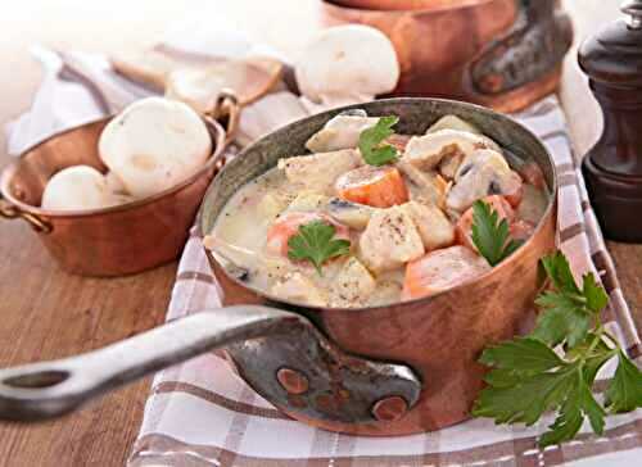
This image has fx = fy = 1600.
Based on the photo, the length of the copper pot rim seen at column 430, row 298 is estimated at 5.4 inches.
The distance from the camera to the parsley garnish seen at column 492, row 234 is 24.0 inches.
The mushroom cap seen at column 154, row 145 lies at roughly 31.1 inches from the camera.
